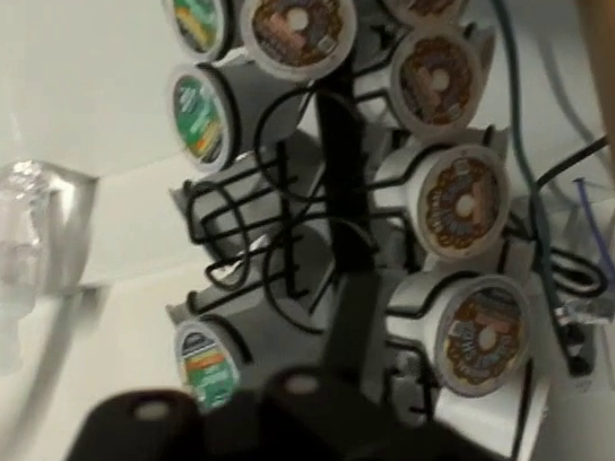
How big is the depth gap between the spot at 17,145 and the spot at 131,24?
A) 17 centimeters B) 9 centimeters
A)
Is the spot at 23,205 more remote from the camera than the spot at 592,180?
A) No B) Yes
A)
dist the spot at 23,205 to the spot at 131,24?
A) 50 centimeters B) 17 centimeters C) 29 centimeters D) 85 centimeters
C)
Pick the nearer of the spot at 139,427 and the spot at 595,53.
A) the spot at 139,427 B) the spot at 595,53
A)
What distance separates the spot at 592,180 from the spot at 17,145?
A) 100 centimeters B) 63 centimeters
B)
